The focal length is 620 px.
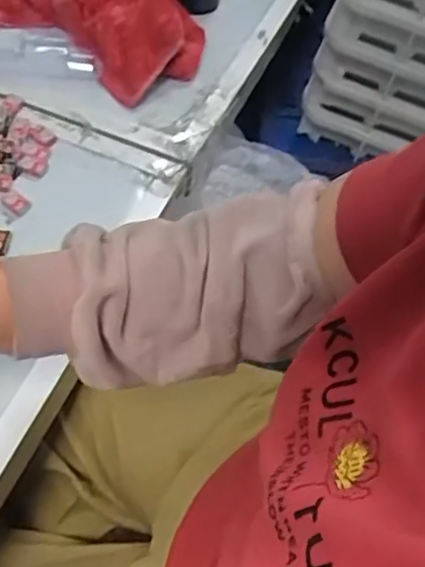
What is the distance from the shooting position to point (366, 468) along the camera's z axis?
0.861 ft

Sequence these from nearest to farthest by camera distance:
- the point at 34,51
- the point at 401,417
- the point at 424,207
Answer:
the point at 401,417
the point at 424,207
the point at 34,51

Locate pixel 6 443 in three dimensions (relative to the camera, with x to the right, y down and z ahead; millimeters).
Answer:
(-158, 123, 464)

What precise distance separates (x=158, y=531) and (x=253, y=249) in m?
0.26

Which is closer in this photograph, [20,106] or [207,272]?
[207,272]

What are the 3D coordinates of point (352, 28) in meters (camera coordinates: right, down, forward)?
(0.185, -0.341, 0.872)

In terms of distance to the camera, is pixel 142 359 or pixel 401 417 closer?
pixel 401 417

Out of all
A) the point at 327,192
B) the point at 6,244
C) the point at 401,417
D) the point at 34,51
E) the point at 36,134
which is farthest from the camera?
the point at 34,51

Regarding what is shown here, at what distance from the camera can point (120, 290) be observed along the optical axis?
1.182 ft

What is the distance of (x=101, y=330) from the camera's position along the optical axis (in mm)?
372

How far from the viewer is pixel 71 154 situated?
2.069ft

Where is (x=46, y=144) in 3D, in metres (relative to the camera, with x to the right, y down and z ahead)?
(-0.170, -0.140, 0.631)

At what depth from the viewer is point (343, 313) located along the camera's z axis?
0.32 m

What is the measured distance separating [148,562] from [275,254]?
0.916ft

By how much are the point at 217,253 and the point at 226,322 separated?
4.3cm

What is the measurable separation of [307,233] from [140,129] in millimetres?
358

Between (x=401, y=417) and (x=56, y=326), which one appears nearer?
(x=401, y=417)

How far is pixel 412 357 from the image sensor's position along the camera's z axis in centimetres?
26.2

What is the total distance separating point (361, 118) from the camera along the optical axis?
0.93 meters

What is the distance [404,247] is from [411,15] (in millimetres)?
618

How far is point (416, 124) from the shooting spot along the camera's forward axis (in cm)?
93.2

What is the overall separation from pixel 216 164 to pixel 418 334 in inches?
19.66

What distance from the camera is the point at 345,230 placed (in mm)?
325
